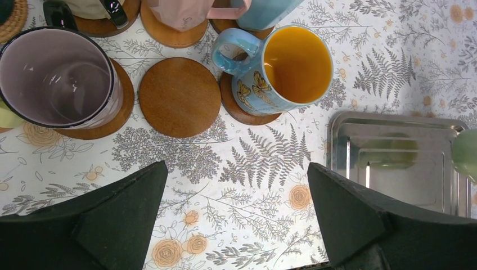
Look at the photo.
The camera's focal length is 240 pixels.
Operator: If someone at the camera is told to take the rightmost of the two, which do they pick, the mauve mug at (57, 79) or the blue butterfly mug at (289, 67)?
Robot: The blue butterfly mug.
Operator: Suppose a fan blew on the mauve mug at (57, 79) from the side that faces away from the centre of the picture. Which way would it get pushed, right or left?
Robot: Right.
